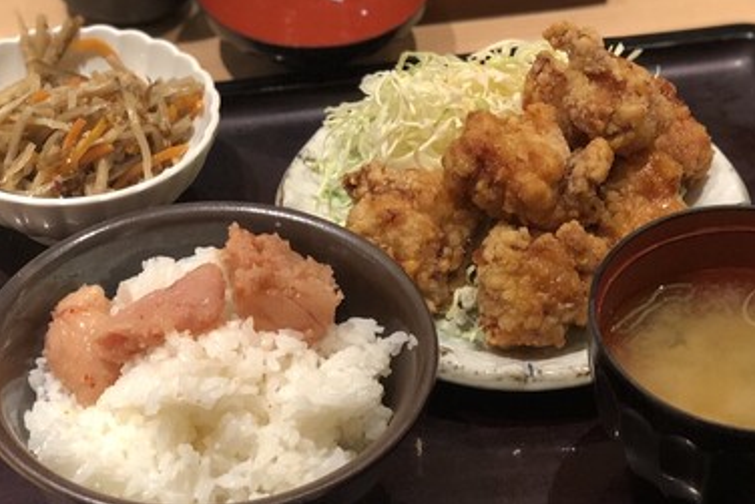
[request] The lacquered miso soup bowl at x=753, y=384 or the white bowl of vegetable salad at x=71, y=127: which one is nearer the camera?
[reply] Going with the lacquered miso soup bowl.
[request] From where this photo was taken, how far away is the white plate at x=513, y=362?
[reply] It's 74.0 cm away.
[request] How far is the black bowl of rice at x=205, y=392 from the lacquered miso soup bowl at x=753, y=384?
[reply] My estimate is 18.2 cm.
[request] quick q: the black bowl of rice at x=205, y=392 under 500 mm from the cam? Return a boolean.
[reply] False
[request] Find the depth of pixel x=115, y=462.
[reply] Roughly 66.1 cm.
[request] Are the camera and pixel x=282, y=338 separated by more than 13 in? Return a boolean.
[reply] True
